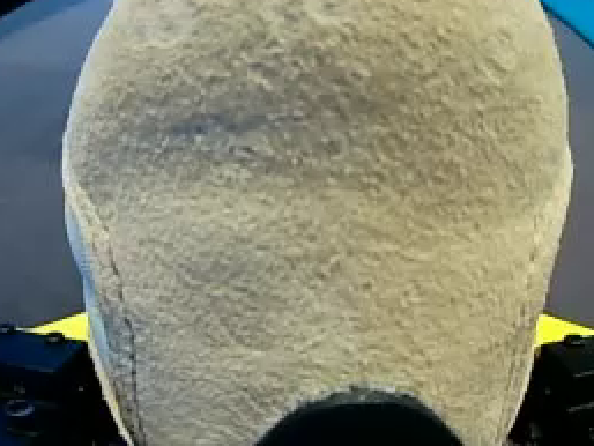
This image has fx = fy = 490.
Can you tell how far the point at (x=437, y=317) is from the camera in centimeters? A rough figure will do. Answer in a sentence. The estimated depth of the point at (x=437, y=317) from the camera is 6 centimetres.
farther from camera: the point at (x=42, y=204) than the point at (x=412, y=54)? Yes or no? Yes
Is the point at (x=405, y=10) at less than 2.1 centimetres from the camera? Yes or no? No
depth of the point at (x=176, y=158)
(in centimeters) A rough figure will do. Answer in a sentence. The depth of the point at (x=176, y=158) is 6 centimetres.
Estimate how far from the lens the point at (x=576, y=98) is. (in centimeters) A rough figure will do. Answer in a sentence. The distance between the lens and the point at (x=576, y=98) is 30 centimetres.
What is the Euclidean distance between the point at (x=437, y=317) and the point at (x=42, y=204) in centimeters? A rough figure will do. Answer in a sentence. The direct distance between the point at (x=437, y=317) and the point at (x=42, y=204) works out to 20 centimetres.
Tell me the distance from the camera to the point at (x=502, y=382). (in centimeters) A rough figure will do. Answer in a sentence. The z-distance from the camera to the point at (x=502, y=382) is 6 centimetres.
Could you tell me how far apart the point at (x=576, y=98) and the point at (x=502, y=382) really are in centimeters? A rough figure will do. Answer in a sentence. The distance of the point at (x=576, y=98) from the point at (x=502, y=382) is about 31 centimetres.
